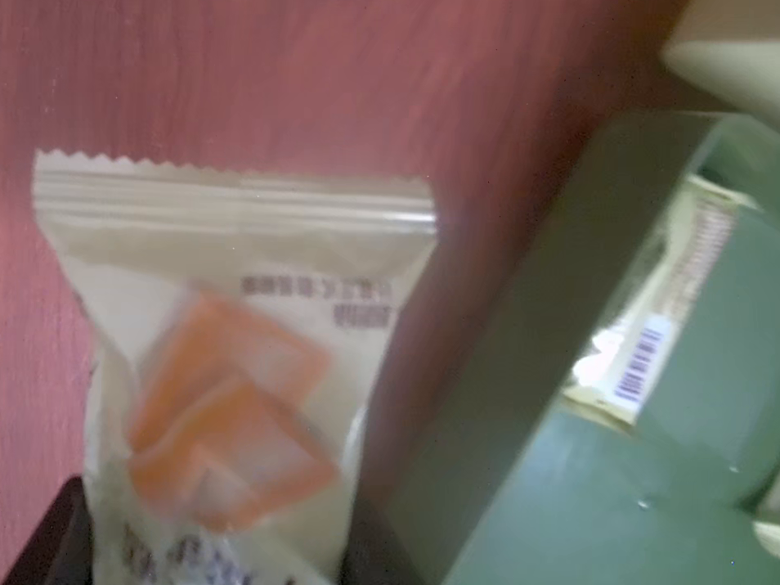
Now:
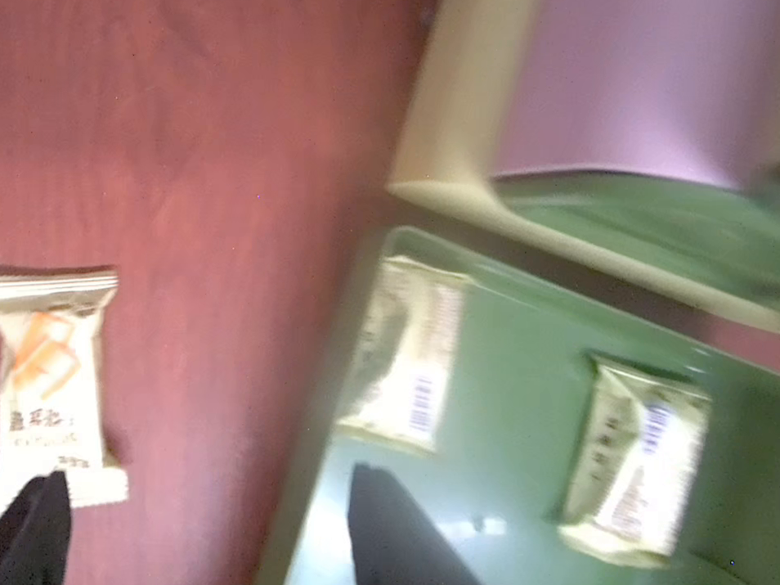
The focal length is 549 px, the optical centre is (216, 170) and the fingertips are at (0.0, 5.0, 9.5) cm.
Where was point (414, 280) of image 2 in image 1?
[683, 200]
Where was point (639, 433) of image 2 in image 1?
out of view
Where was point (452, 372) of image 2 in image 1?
[683, 327]
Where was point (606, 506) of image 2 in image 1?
out of view
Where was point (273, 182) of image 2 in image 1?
[474, 18]
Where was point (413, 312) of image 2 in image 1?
[670, 245]
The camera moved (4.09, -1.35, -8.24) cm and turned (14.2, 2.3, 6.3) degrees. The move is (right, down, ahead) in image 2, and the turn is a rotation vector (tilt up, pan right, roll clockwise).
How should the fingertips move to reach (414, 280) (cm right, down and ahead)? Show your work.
Same point in image 1: (683, 200)
Lens distortion: small
Without the rotation = (683, 200) rotated by (-14.2, -2.3, -6.3) degrees = (669, 286)
Parallax in x = 669 − 414 = 255 px
Pixels from centre = 669 − 216 = 453 px
Depth = (focal length × move right − pixels from centre × move ahead) / parallax = (549 × 4.09 − 453 × (-8.24)) / 255 = (2245.41 − (-3732.72)) / 255 = 5978.13 / 255 = 23.4 cm
Right of the camera ≈ 8.5 cm
Down from the camera ≈ 4.4 cm
Offset = (right, down, depth) − fingertips = (8.5, 4.4, 23.4) − (0.0, 5.0, 9.5) = (8.5, -0.6, 13.9) cm
Between the fingers? no
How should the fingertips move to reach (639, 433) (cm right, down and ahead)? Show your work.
Same point in image 1: out of view, so can't triangulate
Depth ≈ 24.7 cm
Right of the camera ≈ 19.2 cm
Down from the camera ≈ 11.1 cm
Offset = (right, down, depth) − fingertips = (19.2, 11.1, 24.7) − (0.0, 5.0, 9.5) = (19.2, 6.1, 15.2) cm
Between the fingers? no
